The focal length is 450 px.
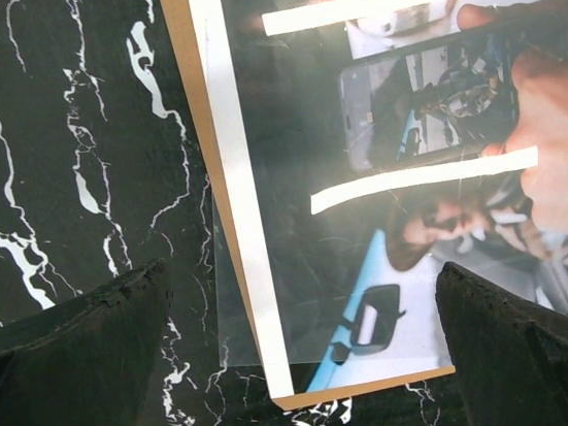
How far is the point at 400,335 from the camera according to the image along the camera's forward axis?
12.14 inches

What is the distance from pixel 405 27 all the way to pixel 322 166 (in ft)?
0.301

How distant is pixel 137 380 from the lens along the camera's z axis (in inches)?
4.79

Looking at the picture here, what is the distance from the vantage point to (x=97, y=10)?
24.3 cm

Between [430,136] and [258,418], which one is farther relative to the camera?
[258,418]

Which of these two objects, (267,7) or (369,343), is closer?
(267,7)

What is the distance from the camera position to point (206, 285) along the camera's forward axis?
29.6 centimetres

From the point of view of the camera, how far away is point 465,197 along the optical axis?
279mm

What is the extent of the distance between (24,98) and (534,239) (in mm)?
326

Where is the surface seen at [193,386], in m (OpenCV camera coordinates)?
(-0.064, 0.123, 0.321)

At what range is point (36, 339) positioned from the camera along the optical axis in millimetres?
83

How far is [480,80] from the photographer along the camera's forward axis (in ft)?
0.842

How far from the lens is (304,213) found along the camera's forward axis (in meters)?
0.279

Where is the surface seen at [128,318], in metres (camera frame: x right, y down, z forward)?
(-0.039, 0.027, 0.116)

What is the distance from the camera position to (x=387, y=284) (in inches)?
11.65

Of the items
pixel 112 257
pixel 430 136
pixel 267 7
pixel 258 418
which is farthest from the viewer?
pixel 258 418

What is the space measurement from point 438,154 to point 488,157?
32mm

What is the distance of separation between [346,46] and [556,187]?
6.43 inches

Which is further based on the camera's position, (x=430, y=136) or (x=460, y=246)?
(x=460, y=246)

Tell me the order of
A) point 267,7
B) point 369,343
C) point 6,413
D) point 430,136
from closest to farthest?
point 6,413 < point 267,7 < point 430,136 < point 369,343

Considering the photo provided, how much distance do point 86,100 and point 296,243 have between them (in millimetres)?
148

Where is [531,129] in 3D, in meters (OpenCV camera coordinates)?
(0.153, -0.052, 0.266)
